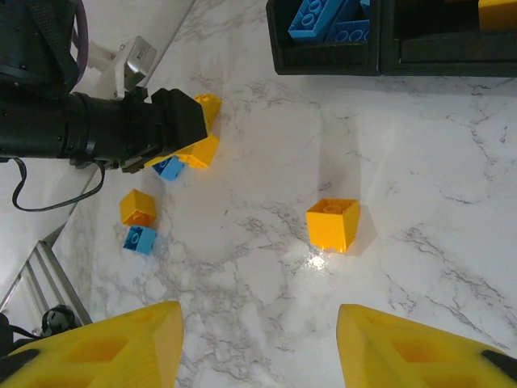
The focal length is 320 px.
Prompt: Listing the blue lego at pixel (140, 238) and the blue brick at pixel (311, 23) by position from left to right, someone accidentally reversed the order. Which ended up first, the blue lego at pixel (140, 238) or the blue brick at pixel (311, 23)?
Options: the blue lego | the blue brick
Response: the blue brick

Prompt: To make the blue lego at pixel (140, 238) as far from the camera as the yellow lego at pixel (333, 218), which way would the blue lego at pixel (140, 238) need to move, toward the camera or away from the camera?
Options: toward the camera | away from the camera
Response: toward the camera

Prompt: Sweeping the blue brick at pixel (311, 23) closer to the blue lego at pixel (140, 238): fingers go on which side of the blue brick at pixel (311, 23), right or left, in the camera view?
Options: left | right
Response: right

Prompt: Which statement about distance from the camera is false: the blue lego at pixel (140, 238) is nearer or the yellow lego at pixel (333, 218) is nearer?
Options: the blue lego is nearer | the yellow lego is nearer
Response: the blue lego is nearer

